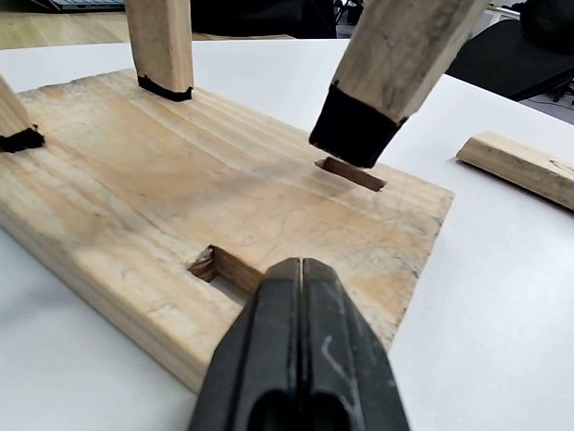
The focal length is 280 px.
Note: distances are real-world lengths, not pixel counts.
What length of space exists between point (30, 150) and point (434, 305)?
19.9 centimetres

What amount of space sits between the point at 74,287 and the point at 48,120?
0.335 feet

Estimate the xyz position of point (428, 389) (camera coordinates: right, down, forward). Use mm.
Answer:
(52, 64, 98)

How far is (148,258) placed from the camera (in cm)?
9.3

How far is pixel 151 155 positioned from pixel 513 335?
0.189 m

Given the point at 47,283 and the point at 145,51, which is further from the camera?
the point at 145,51

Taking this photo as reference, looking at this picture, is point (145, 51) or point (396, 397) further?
point (145, 51)

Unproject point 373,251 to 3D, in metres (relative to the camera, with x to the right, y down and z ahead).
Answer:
(0.035, 0.015, 0.112)

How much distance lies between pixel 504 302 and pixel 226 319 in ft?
0.454

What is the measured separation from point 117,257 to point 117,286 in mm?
12

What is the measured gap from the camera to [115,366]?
92 mm

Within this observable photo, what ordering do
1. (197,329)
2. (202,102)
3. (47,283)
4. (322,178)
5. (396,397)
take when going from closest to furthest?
1. (396,397)
2. (197,329)
3. (47,283)
4. (322,178)
5. (202,102)

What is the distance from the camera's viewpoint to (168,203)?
116 millimetres

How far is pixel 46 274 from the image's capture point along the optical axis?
0.111 m

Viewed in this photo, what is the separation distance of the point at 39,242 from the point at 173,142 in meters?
0.078

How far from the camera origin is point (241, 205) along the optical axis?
0.401ft

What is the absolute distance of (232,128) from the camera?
0.176m

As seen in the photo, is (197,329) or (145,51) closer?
(197,329)

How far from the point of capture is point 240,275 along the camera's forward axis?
3.97 inches

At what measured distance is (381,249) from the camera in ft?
0.374

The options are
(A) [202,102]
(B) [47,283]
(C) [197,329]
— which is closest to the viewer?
(C) [197,329]

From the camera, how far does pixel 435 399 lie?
3.76 inches

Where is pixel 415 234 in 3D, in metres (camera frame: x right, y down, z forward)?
(0.057, 0.009, 0.124)
